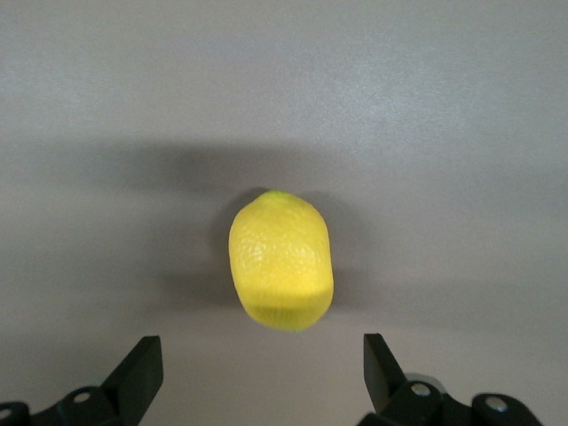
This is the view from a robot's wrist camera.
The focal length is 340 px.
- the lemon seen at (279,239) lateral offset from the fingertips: right: 0.7 centimeters
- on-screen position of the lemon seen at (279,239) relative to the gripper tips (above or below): above
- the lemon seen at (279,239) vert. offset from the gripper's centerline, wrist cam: up: 4.5 centimeters
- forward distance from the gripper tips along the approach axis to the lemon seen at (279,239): 1.9 centimeters
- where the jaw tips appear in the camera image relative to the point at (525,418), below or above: above
